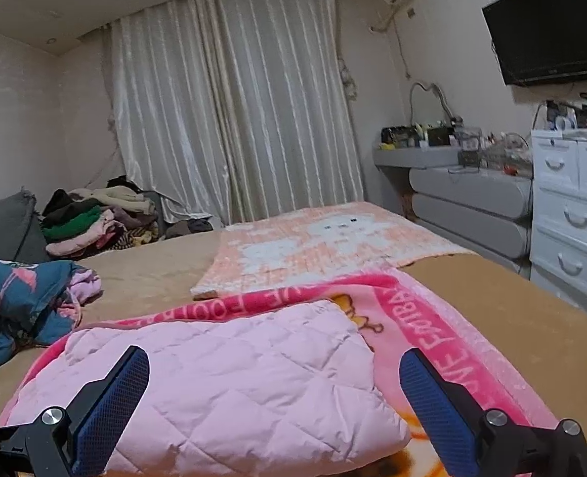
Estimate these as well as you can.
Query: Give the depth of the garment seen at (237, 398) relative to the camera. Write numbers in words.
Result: Twenty-nine centimetres
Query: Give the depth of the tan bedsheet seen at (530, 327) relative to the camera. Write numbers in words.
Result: Forty centimetres
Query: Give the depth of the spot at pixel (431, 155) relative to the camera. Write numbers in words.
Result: One hundred ninety-three centimetres
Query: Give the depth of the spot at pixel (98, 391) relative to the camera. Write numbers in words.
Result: Seven centimetres
